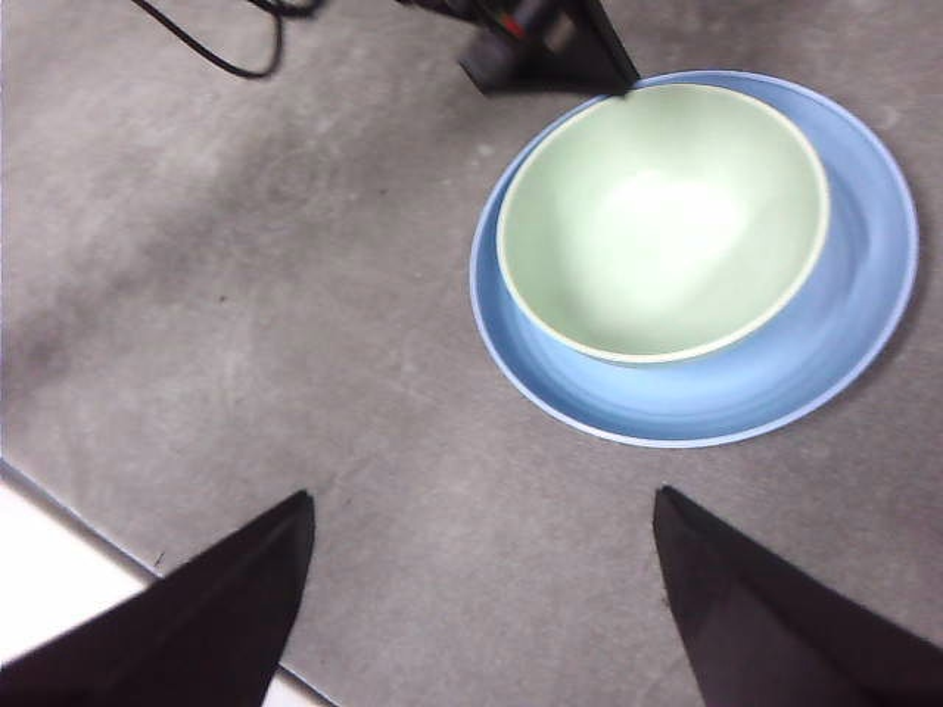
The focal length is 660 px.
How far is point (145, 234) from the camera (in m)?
0.47
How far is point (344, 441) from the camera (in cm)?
35.8
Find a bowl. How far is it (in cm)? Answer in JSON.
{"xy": [663, 221], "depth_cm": 34.4}
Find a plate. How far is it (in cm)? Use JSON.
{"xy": [706, 398], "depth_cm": 30.4}
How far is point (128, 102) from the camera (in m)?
0.53
